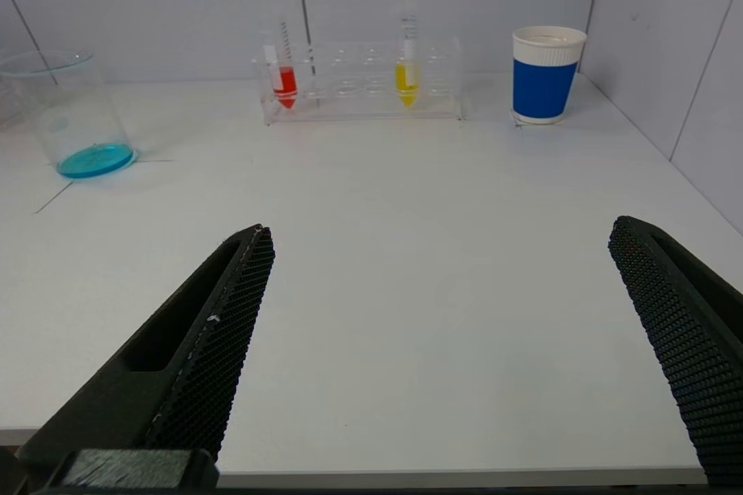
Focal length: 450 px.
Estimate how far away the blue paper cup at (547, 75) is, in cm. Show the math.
Real span ≈ 6.4 cm
Endpoints: (513, 75), (574, 75)
Span in the image = 574 - 513 = 61 px
Distance from the camera = focal length · real span / span in the image = 450 · 6.4 / 61 = 47.2 cm
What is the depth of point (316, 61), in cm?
66.4
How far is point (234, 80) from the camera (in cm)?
67.1
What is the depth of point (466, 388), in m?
0.24
